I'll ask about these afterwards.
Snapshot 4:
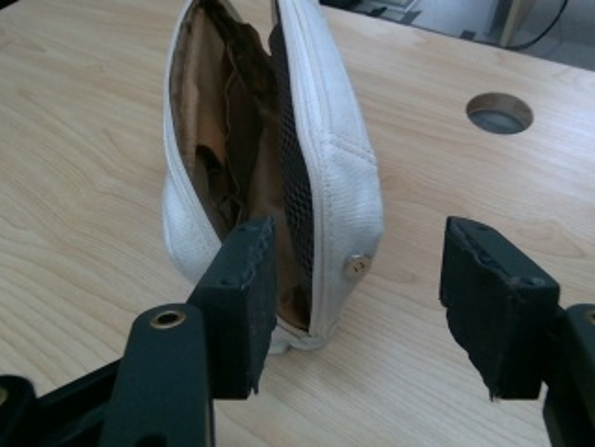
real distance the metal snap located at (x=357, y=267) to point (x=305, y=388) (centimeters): 10.2
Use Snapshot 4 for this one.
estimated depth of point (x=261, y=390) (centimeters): 20.3
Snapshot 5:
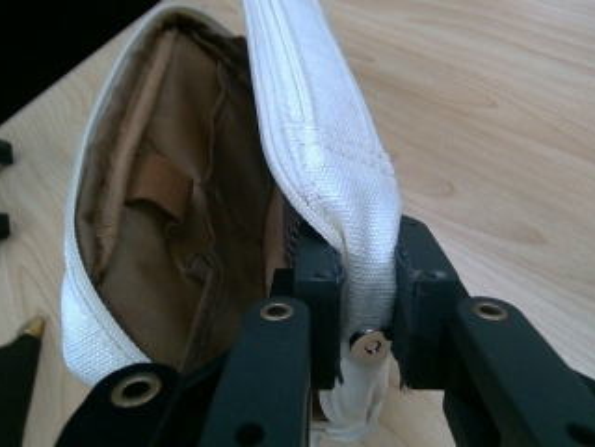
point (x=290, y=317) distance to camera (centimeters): 7.1
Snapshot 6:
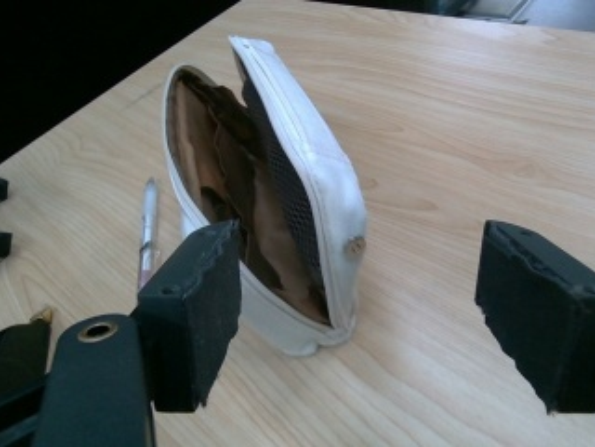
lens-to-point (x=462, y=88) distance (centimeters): 34.7
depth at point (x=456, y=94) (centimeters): 34.4
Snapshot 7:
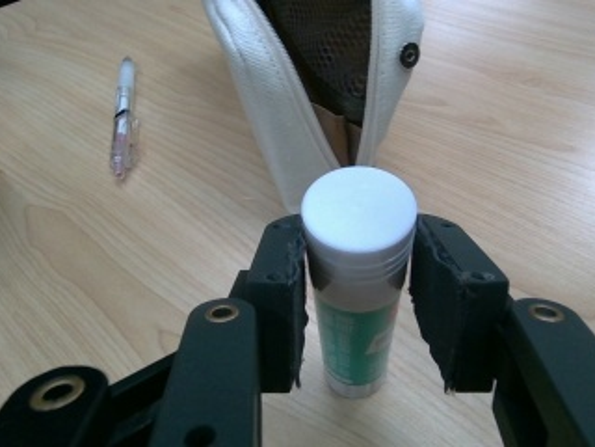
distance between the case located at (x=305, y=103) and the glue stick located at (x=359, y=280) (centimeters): 10.1
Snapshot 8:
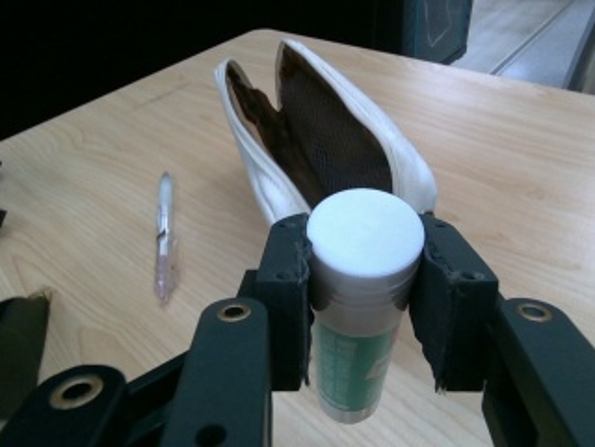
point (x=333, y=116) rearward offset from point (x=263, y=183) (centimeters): 6.6
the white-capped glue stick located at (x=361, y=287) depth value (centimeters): 8.4
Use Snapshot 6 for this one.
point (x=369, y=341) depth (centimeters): 22.8
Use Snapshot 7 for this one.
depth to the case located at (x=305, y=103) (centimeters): 16.1
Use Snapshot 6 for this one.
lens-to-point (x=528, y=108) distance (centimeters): 30.8
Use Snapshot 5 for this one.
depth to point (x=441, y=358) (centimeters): 7.7
